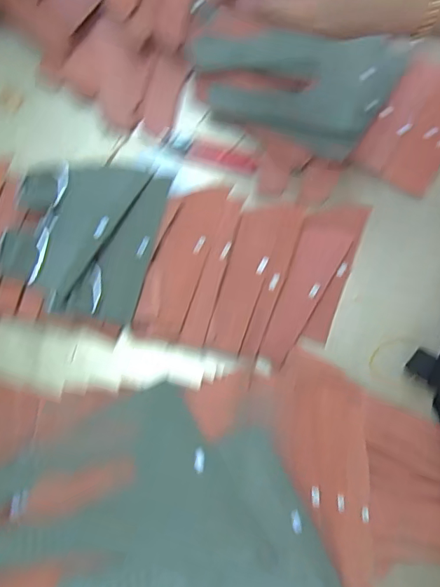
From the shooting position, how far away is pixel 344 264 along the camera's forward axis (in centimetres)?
45.0

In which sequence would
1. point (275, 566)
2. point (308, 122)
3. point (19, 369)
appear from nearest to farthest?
1. point (275, 566)
2. point (19, 369)
3. point (308, 122)

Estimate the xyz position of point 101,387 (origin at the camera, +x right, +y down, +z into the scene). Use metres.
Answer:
(-0.103, 0.081, 0.396)

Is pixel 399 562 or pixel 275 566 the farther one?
pixel 399 562

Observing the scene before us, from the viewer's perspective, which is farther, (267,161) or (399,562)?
(267,161)

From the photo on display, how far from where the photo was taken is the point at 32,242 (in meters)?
0.41

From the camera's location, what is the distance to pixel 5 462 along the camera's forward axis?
0.34 metres

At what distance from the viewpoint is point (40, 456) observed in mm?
353

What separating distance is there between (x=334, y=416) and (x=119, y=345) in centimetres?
19.5

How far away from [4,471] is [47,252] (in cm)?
18.1

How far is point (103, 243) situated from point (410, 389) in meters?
0.30

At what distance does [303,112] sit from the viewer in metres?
0.46

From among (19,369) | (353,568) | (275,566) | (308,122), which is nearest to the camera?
(275,566)

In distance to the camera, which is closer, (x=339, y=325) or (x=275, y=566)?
(x=275, y=566)

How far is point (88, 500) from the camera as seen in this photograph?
0.33 meters

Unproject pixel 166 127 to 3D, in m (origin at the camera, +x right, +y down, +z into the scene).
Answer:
(-0.055, -0.170, 0.476)

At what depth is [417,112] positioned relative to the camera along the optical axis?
47.3cm

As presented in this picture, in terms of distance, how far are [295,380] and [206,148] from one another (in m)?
0.25

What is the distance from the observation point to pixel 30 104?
0.49m

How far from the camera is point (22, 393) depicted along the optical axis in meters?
0.38

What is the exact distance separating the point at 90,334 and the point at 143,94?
247 mm

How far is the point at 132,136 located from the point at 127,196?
0.299ft

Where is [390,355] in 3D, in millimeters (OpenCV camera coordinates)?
(158, 58, 430)
